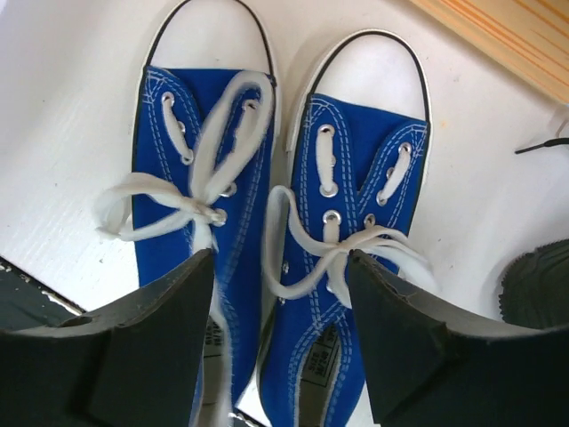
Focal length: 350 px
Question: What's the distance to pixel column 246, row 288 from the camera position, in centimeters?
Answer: Estimated at 19.9 centimeters.

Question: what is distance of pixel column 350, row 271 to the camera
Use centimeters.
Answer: Around 14.3 centimeters.

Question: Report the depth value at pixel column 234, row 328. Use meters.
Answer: About 0.201 meters from the camera.

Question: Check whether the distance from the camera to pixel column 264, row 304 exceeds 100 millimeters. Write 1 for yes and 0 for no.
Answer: 1

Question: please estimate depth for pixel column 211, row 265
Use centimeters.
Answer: It's about 14.2 centimeters away.

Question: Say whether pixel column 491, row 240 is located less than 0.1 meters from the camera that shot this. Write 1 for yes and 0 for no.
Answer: 0

